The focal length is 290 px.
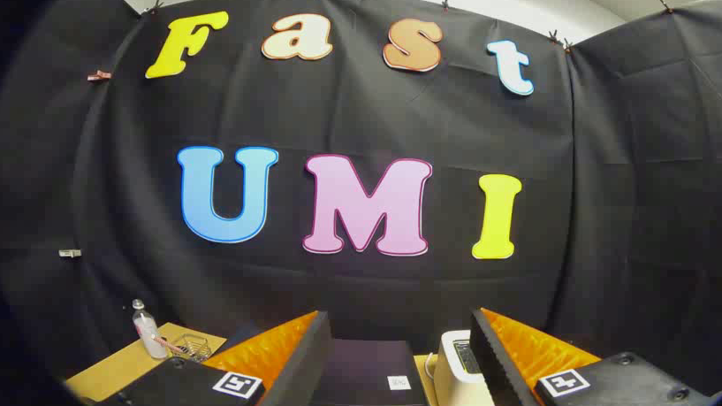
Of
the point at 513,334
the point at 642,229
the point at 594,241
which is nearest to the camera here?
the point at 513,334

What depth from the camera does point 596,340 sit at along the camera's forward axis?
69.5 centimetres

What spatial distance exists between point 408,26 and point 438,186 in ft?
2.310

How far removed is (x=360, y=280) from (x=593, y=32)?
2.128 metres

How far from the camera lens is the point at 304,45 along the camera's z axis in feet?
2.814

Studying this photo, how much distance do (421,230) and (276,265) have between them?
449 mm

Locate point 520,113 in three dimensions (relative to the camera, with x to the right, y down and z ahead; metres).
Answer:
(0.574, -0.379, 0.901)

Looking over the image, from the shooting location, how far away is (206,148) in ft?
2.692

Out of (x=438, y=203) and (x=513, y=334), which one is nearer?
(x=513, y=334)

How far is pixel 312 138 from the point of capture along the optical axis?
0.843m

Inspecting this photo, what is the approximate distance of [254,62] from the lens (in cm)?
84.3

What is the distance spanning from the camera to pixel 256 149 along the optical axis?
0.830 meters

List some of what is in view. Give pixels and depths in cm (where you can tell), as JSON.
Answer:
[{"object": "black toaster oven", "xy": [368, 397], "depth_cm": 30.4}, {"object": "small wire basket", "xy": [189, 347]}, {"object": "white pop-up toaster", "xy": [458, 388], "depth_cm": 36.9}, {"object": "clear bottle", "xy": [147, 331]}]

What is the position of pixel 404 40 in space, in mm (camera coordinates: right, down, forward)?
(135, -673, 884)

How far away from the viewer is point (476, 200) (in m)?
0.859

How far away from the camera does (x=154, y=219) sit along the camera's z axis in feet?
2.580

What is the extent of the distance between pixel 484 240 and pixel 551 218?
0.300m

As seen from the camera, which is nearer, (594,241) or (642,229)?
(642,229)
